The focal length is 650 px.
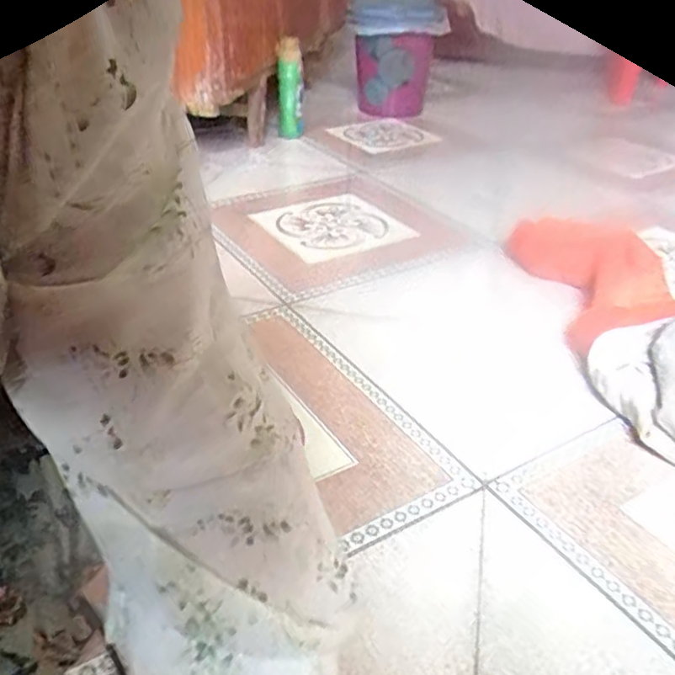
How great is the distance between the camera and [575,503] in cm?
64.6

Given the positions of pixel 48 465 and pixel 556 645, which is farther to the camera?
pixel 556 645

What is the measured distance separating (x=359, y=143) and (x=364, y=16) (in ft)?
1.27

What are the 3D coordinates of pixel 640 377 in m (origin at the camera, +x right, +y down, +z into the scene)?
(0.339, 0.045, 0.724)

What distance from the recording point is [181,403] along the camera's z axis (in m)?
0.23

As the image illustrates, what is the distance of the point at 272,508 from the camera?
25.9cm

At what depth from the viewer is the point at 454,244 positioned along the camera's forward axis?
116.6 centimetres

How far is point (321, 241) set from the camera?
1.13 metres

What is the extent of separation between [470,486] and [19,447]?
44.7 cm

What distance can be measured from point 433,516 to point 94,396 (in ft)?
1.53

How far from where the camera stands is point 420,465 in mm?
683

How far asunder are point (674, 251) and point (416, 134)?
0.69 m

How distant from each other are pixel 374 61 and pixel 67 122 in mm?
1659

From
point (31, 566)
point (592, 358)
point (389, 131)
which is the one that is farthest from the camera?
point (389, 131)

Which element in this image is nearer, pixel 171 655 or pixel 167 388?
pixel 167 388

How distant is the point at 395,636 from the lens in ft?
1.70

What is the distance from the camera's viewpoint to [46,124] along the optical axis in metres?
0.18

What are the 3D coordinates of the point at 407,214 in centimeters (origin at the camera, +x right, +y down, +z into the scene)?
(14.1, -24.8, 130.0)

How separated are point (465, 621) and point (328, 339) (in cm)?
43.3

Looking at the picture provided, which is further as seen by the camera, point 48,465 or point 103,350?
point 48,465

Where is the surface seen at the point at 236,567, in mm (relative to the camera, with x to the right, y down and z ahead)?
(-39, 90, 254)

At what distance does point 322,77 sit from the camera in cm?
178.7

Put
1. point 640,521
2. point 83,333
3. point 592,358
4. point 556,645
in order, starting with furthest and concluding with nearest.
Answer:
point 592,358
point 640,521
point 556,645
point 83,333
